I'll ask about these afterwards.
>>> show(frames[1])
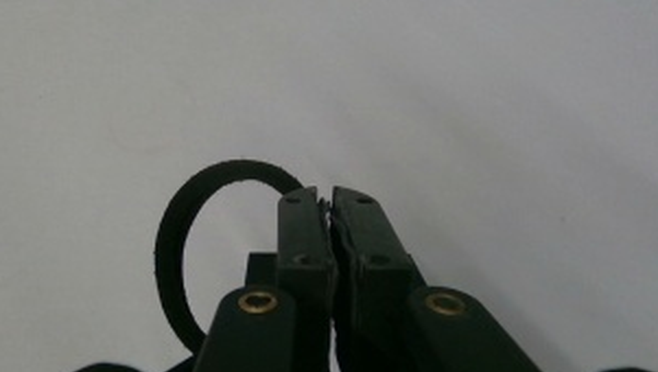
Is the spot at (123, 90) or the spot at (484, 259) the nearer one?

The spot at (484, 259)

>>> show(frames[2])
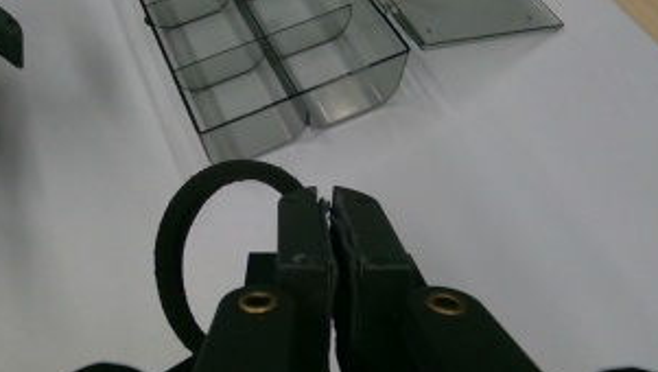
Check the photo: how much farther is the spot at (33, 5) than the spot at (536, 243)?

Roughly 2.7 inches

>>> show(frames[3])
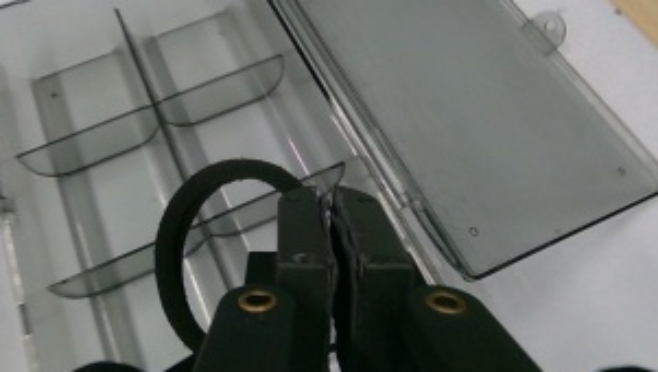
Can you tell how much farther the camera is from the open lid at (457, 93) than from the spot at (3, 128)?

Roughly 2.3 inches

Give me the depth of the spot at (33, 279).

Roughly 6.9 inches

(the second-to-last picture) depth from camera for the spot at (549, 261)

Roughly 10.3 inches

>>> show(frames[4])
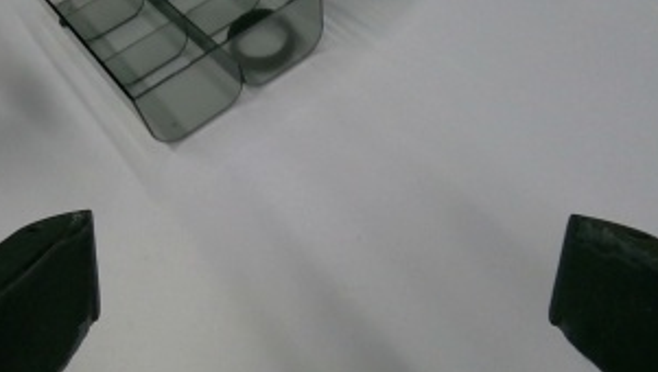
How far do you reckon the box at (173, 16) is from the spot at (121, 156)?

Roughly 4.1 inches

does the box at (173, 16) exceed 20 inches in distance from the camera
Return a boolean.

False

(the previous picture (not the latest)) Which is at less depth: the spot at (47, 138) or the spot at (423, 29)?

The spot at (47, 138)

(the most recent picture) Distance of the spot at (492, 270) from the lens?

Roughly 8.6 inches

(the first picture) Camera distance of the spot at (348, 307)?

Roughly 3.1 inches

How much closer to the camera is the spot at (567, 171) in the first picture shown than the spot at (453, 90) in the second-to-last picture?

2.3 inches

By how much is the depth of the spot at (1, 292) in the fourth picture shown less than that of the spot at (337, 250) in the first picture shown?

1.4 inches

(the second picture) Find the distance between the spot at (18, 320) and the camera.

Roughly 9.2 inches

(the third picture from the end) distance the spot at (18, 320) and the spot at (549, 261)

Roughly 11.1 inches

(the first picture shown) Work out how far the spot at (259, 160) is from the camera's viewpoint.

Roughly 7.5 inches

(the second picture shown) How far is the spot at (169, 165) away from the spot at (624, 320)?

Roughly 10.0 inches

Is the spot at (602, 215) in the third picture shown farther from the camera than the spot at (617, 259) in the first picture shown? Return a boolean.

True

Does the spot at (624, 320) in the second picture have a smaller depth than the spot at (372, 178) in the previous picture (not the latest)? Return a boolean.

False

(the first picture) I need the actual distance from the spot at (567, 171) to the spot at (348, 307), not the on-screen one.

Roughly 5.1 inches

